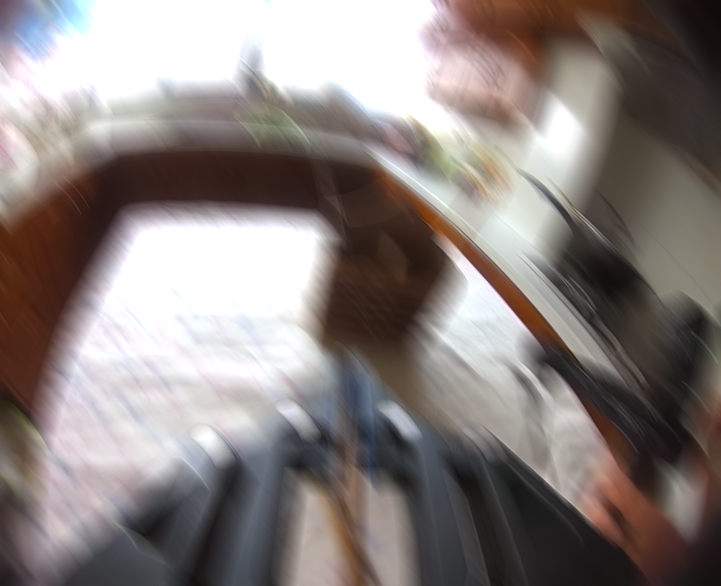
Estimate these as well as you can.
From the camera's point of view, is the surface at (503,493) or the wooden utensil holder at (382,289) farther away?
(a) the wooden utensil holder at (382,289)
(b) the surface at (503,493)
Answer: (a) the wooden utensil holder at (382,289)
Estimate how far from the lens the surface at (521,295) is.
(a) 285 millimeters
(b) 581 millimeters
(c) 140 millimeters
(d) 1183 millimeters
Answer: (b) 581 millimeters
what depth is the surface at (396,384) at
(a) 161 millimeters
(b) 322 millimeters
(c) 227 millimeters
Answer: (b) 322 millimeters
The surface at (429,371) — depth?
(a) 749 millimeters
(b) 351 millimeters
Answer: (b) 351 millimeters
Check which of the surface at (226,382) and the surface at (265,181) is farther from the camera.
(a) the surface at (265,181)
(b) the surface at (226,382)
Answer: (a) the surface at (265,181)
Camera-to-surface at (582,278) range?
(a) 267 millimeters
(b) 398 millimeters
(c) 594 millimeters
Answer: (c) 594 millimeters
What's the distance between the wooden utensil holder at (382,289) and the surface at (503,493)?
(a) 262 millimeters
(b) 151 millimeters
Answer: (a) 262 millimeters
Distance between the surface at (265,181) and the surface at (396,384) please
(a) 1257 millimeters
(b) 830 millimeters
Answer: (a) 1257 millimeters
